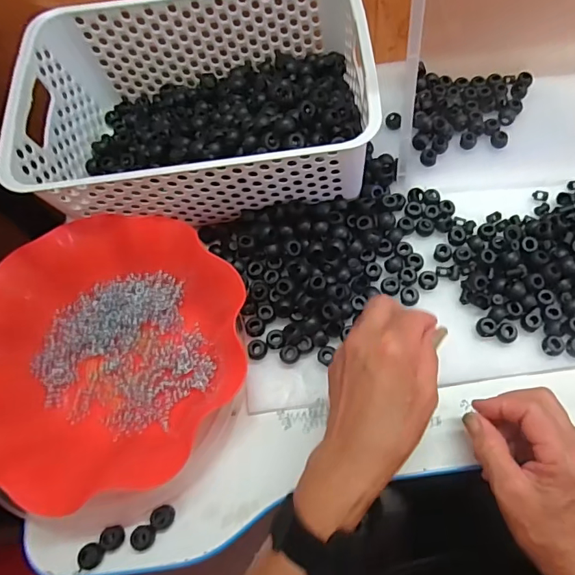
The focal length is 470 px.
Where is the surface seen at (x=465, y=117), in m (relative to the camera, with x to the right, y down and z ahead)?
(0.188, -0.179, 0.472)

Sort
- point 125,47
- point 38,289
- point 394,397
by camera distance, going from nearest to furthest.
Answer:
point 394,397 → point 38,289 → point 125,47

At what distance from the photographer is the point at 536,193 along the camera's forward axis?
44.1 centimetres

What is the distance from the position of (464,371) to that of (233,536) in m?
0.231

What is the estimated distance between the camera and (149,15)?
47.3cm

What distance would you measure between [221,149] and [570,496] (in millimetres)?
381

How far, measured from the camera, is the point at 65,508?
0.340 meters

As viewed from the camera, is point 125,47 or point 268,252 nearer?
point 268,252

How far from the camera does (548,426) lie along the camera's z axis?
30.9cm

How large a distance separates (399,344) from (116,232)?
0.270 metres

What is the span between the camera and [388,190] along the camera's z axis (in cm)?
45.8

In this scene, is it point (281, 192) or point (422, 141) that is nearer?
point (281, 192)

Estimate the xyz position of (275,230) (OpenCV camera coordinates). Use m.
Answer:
(-0.010, -0.053, 0.442)

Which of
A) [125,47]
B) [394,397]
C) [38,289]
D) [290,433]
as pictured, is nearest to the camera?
[394,397]

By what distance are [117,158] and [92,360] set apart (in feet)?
0.687

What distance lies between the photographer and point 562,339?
1.241 ft

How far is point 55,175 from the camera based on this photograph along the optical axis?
0.461m

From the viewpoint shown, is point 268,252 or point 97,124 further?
point 97,124

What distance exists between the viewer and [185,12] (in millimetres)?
470

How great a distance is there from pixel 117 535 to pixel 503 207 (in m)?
0.442

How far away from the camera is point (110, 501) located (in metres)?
0.389

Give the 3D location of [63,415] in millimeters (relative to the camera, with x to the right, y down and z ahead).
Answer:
(-187, 108, 426)

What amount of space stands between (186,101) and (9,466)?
0.366 m
